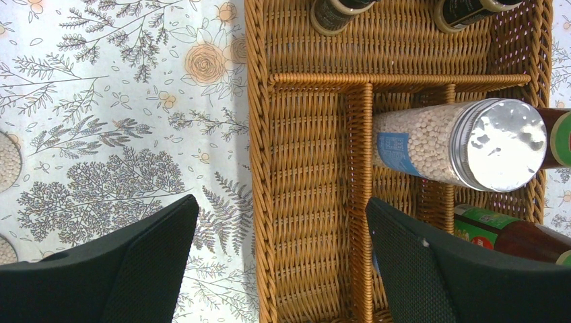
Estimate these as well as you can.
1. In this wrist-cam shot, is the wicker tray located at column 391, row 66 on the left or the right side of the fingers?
From what I can see, right.
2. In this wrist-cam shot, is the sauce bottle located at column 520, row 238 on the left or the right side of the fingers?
From what I can see, right.
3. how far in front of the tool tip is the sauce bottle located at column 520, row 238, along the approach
The sauce bottle located at column 520, row 238 is 24 mm ahead.
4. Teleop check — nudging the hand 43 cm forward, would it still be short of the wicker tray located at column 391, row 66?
Nope
